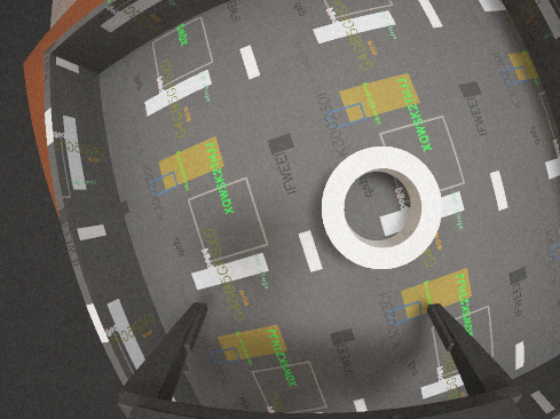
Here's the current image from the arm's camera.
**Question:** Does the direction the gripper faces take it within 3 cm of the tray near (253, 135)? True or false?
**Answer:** false

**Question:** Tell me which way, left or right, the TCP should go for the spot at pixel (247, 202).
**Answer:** The answer is left.

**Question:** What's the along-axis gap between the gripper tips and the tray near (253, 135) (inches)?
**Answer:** 1.6 in along the approach axis.

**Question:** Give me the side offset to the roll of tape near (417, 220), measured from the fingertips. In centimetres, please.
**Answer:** My estimate is 4.0 cm to the right.

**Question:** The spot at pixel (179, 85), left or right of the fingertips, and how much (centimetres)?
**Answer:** Best guess: 7.4 cm to the left.

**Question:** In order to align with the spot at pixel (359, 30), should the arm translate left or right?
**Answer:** My answer: right.

